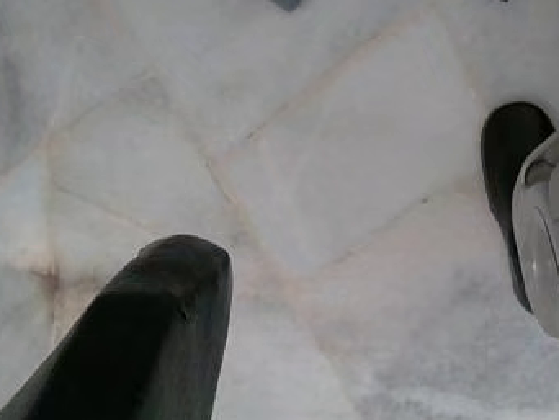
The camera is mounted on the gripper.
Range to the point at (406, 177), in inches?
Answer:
23.3
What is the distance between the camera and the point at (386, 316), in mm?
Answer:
622
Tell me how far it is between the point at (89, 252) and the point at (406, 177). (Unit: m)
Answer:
0.332
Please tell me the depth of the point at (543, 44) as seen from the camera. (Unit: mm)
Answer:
535
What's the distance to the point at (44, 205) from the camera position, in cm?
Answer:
70.1
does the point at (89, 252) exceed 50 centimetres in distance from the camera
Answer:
Yes
